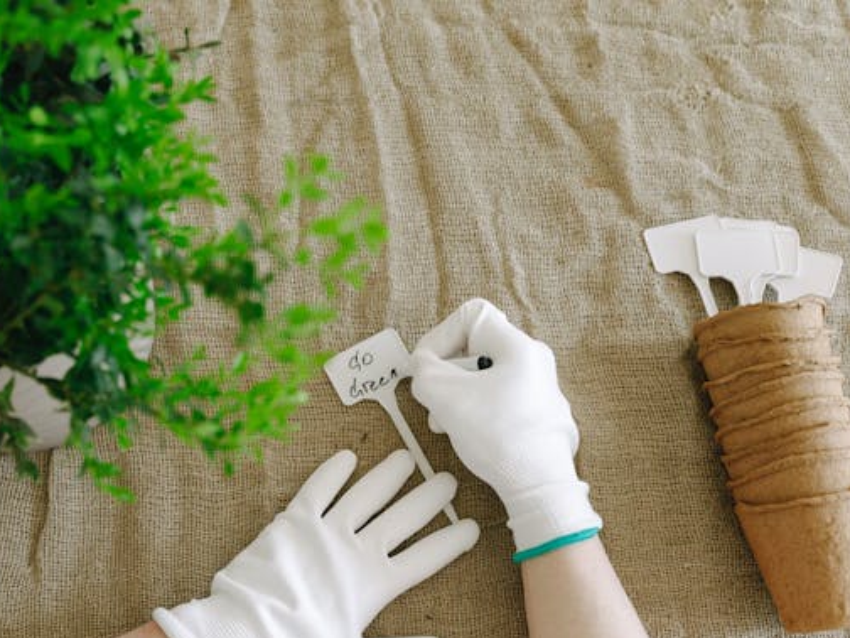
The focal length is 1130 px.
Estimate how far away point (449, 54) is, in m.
0.840
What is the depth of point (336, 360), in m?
0.767
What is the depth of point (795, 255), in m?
0.783
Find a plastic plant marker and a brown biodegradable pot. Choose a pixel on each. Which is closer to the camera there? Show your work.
Plastic plant marker: at (380, 385), depth ≈ 76.3 cm
Brown biodegradable pot: at (817, 557), depth ≈ 68.1 cm
Depths: 68.1 < 76.3
Answer: brown biodegradable pot
